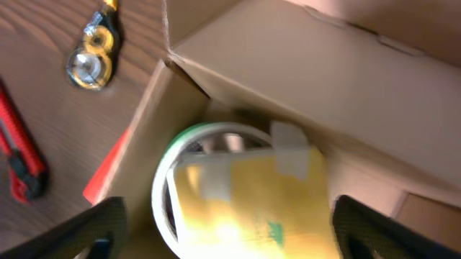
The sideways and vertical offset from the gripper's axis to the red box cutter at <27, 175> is 19.8 centimetres to the left and 6.6 centimetres down.
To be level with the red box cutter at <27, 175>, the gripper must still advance 11.4 centimetres.
